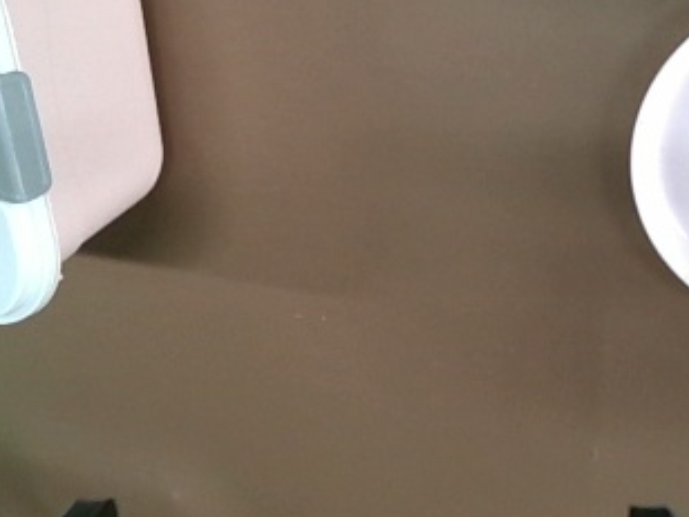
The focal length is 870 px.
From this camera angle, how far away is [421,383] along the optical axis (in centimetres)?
59.2

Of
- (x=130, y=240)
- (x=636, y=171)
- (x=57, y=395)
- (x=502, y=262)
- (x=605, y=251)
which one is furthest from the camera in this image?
(x=57, y=395)

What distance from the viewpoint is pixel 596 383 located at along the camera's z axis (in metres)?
0.529

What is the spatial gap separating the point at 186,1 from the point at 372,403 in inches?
11.70

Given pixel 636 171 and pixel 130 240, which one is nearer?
pixel 636 171

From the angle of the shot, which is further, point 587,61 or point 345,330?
point 345,330

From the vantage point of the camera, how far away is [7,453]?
0.852 meters

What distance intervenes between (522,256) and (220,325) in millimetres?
246

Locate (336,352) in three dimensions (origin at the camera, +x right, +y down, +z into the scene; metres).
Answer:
(-0.004, 0.065, 0.613)

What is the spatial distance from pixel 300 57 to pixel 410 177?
0.322 ft

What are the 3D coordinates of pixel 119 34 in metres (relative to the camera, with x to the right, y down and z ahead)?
(-0.133, -0.135, 0.528)

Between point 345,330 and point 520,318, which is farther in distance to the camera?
point 345,330

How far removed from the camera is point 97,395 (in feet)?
2.471

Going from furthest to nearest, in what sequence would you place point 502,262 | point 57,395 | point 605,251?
1. point 57,395
2. point 502,262
3. point 605,251

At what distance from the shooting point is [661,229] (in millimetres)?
452

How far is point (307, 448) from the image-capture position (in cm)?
66.9

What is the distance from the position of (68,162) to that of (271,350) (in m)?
0.216

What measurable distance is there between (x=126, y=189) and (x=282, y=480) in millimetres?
271

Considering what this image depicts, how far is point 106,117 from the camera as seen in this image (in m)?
0.525

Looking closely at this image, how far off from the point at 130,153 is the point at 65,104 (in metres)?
0.075

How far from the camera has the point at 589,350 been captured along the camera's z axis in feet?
1.708

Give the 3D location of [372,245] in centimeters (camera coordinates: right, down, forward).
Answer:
(1.9, -0.9, 55.9)

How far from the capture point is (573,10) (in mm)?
434
